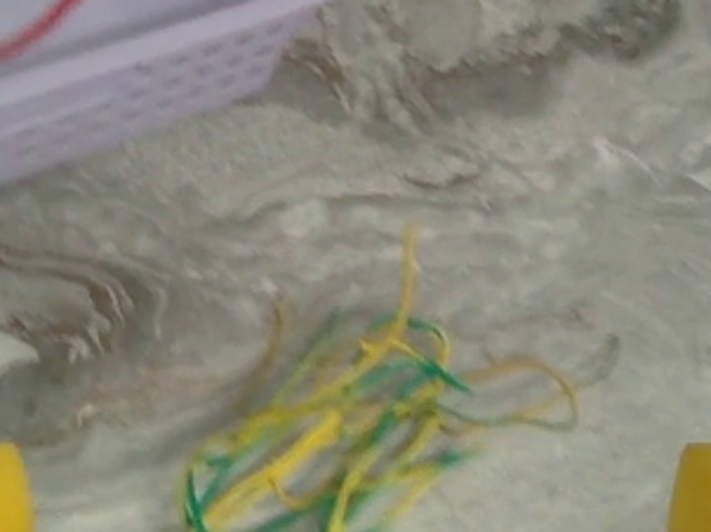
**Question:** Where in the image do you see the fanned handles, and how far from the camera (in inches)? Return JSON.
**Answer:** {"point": null, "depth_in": null}

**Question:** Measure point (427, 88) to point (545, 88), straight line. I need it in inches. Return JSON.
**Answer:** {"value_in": 2.7}

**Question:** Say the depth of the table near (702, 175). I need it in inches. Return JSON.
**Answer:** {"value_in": 19.1}

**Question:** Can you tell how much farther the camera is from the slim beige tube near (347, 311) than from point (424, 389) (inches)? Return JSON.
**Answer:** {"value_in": null}

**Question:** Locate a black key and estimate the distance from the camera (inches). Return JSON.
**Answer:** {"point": null, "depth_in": null}

